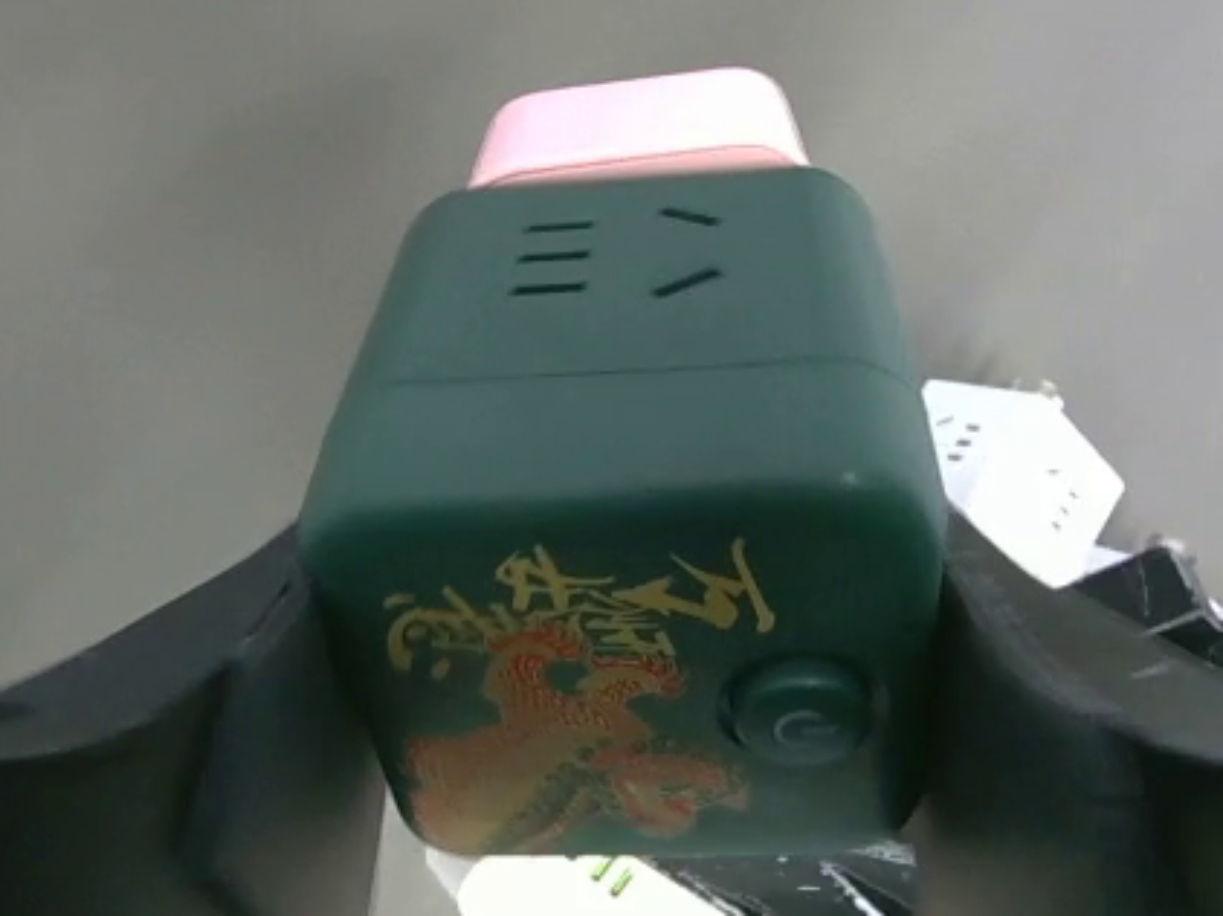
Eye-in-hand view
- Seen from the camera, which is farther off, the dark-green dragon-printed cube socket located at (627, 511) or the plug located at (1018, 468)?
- The plug
